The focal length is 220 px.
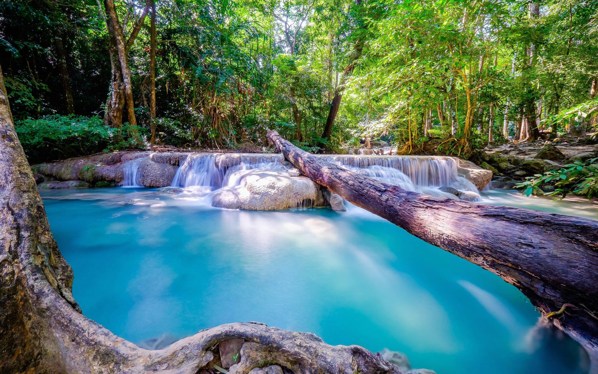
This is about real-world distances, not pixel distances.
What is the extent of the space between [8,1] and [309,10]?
32.8 ft

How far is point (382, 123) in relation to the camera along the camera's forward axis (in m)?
7.23

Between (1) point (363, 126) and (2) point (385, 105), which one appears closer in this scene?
(1) point (363, 126)

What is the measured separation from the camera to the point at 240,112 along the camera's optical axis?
373 inches

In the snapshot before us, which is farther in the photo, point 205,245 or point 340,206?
point 340,206

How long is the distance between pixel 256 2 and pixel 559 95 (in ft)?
44.9

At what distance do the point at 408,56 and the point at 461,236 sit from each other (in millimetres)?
7577

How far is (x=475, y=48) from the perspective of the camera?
21.0 ft

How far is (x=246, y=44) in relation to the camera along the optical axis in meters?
9.37

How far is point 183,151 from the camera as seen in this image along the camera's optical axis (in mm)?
8039

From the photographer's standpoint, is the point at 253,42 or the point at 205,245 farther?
the point at 253,42

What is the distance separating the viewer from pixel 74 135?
5902 millimetres

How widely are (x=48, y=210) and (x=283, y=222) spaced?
452 centimetres

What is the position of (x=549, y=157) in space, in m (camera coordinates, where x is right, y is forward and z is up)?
(8.27, 7.37, 0.97)

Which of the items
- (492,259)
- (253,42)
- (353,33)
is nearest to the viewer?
(492,259)

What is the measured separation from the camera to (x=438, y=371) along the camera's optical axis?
1.40m

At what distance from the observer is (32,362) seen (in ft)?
2.56

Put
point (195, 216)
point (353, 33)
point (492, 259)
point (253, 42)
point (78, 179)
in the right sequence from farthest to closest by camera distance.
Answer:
point (253, 42) → point (353, 33) → point (78, 179) → point (195, 216) → point (492, 259)

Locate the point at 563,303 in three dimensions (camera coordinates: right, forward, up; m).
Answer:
(1.20, 1.01, -0.53)

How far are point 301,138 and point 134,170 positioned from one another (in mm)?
7247

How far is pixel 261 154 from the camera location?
7.12m

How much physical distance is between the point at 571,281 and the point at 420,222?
71 cm

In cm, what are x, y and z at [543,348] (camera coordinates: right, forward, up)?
(168, 154, -111)
